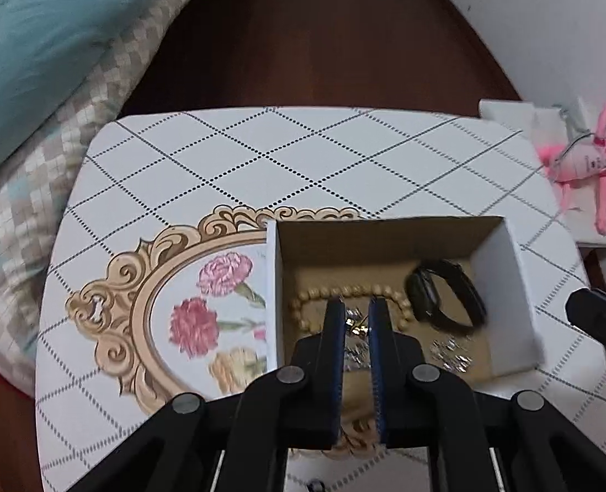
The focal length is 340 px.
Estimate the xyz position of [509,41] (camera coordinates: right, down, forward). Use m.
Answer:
(0.741, -0.757, 0.905)

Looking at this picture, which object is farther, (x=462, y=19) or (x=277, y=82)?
(x=462, y=19)

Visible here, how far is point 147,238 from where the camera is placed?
29.0 cm

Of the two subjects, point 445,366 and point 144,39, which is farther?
point 144,39

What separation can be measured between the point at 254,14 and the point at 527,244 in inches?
58.02

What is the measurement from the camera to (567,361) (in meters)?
0.234

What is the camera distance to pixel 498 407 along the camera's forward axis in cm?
6.0

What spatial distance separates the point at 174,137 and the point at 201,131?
32mm

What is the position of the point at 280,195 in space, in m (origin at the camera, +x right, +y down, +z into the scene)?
(-0.021, -0.046, 0.310)

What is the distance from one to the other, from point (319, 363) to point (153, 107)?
113.9cm

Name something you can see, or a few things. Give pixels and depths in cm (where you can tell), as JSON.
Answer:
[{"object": "small gold earring", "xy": [357, 327], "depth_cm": 25.3}, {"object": "black watch", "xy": [445, 297]}, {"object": "beaded bracelet", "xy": [307, 300]}, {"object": "open cardboard box", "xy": [519, 281], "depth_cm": 20.3}, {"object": "teal duvet", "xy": [36, 10]}]

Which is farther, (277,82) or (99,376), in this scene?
(277,82)

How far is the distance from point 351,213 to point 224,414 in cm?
25.2

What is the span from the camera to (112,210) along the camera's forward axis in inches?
11.90

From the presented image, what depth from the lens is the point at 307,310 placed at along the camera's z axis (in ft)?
0.861

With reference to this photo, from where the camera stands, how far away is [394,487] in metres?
0.202

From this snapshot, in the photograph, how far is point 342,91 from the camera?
3.341 ft

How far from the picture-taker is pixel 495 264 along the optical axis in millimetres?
236
